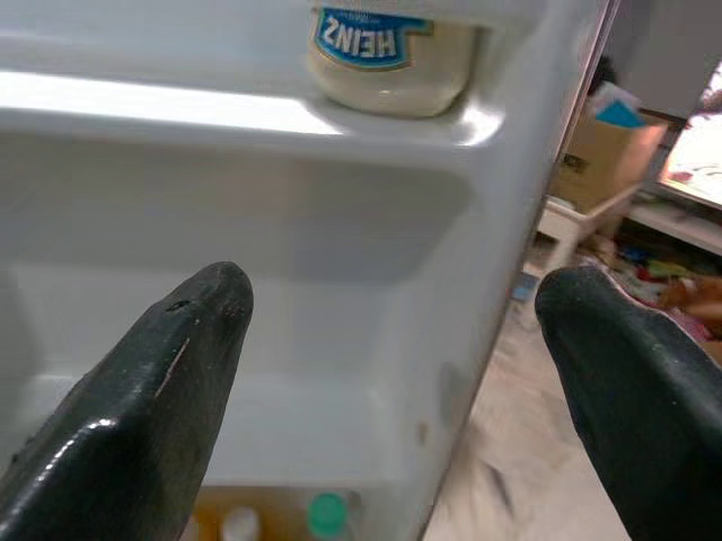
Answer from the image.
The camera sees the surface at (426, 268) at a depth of 9 in.
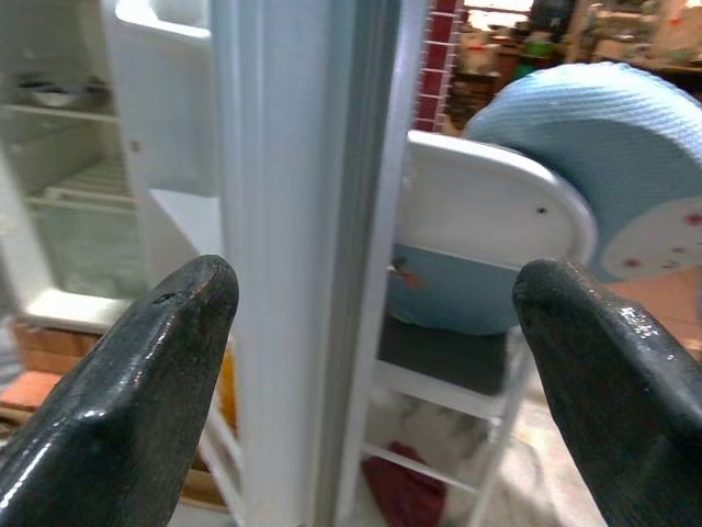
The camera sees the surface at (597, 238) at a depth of 19 in.
